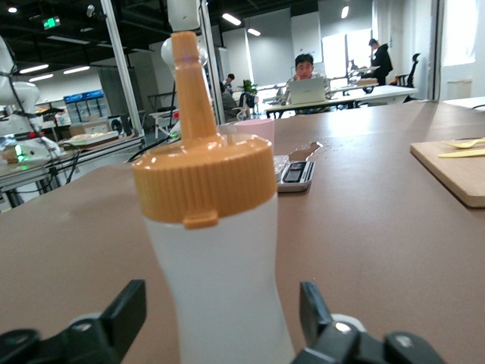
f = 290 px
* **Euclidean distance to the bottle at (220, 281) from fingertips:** 2.2 inches
